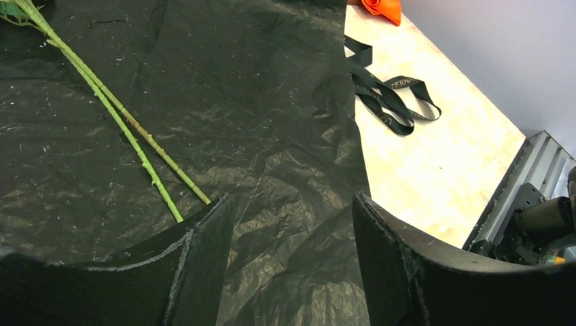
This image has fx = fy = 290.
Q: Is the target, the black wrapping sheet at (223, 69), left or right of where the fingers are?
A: left
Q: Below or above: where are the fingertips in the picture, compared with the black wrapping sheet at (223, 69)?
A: below
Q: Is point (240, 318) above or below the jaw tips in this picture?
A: below
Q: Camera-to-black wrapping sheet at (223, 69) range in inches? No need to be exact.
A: 14
